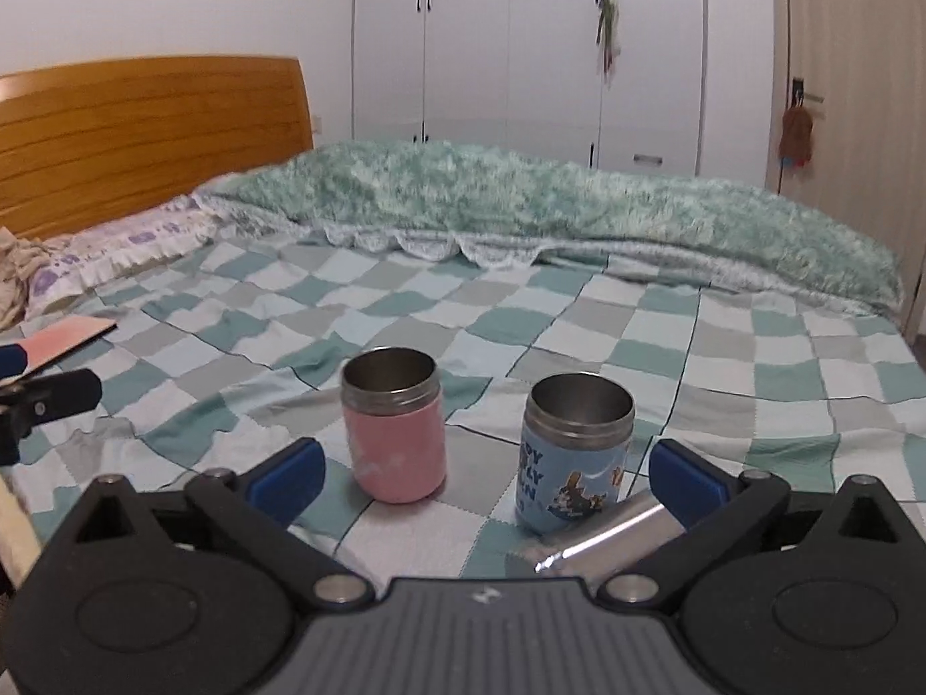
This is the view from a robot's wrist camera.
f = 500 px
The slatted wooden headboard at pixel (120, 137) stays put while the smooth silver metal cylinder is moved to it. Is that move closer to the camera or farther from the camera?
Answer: farther
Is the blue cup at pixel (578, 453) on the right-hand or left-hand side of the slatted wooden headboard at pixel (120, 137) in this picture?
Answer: right
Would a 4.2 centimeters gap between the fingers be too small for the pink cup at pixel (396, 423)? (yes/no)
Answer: yes
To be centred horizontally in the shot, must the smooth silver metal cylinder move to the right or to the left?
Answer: left
